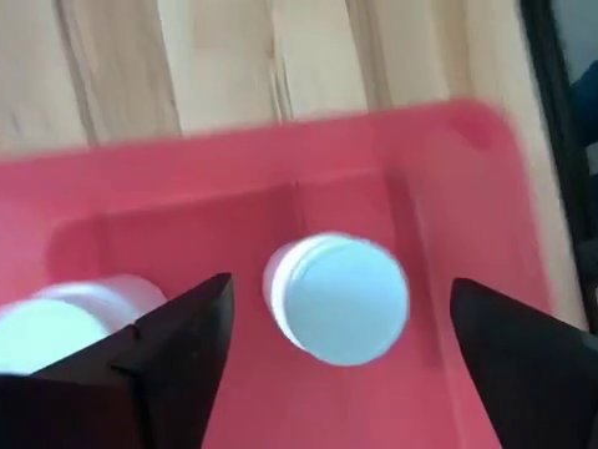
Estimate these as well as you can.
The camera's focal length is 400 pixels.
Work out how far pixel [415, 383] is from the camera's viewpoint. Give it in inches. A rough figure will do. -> 7 in
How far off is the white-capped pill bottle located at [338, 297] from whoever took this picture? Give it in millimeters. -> 113 mm
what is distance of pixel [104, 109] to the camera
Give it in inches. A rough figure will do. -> 7 in
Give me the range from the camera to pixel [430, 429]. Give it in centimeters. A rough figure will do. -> 19 cm
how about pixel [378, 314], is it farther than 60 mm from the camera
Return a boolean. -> true
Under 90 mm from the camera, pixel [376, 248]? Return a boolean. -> false
